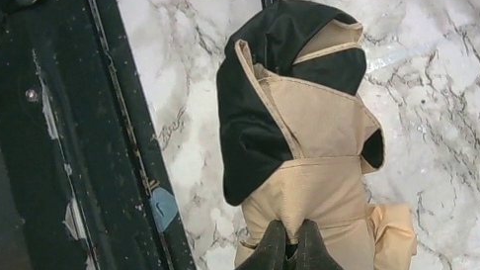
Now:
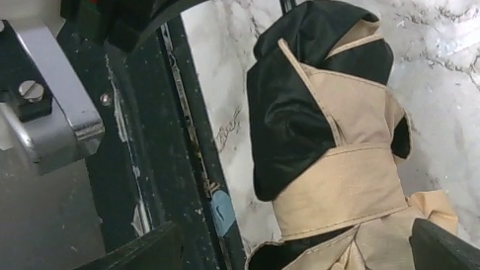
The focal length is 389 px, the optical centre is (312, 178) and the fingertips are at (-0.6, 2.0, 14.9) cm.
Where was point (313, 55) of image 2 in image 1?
[281, 60]
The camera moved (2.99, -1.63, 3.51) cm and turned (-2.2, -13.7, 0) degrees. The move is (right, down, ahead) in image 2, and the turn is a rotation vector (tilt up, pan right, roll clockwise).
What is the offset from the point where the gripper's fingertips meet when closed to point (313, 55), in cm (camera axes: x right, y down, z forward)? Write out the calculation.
In image 1: (281, 60)
Lens distortion: small
Without the rotation = (281, 60) rotated by (2.2, 13.7, 0) degrees = (375, 42)
Disparity in x = 375 - 313 = 62 px
Pixels from centre = 375 - 312 = 63 px
Depth = (focal length · move right - pixels from centre · move ahead) / disparity = (389 · 2.99 - 63 · 3.51) / 62 = (1163.11 - 221.13) / 62 = 941.98 / 62 = 15.2 cm
Right of the camera = (x - centre x) · depth / focal length = (313 - 312) · 15.2 / 389 = 0.0 cm
Down from the camera = (y - centre y) · depth / focal length = (55 - 178) · 15.2 / 389 = -4.8 cm
From the fingertips = (right, down, depth) - fingertips = (0.0, -4.8, 15.2) - (-0.6, 2.0, 14.9) = (0.6, -6.8, 0.3) cm
Between the fingers? no
